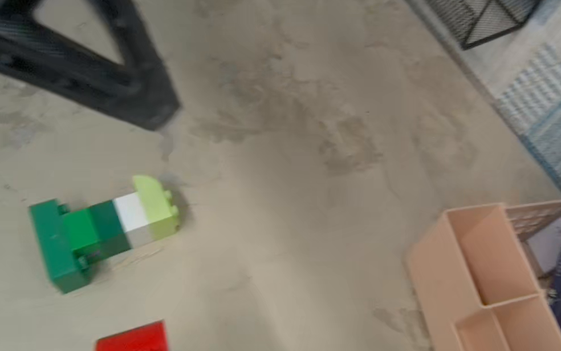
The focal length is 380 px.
measured depth of point (361, 270) = 37.9 centimetres.
point (519, 265) ↔ point (138, 350) distance = 30.0 centimetres.
point (240, 266) camera distance = 36.3 centimetres.
direct distance point (199, 165)–point (240, 266) = 11.2 centimetres.
farther target (point (479, 237), point (519, 265)) = Point (479, 237).
point (467, 220) z distance from camera = 34.1 centimetres.
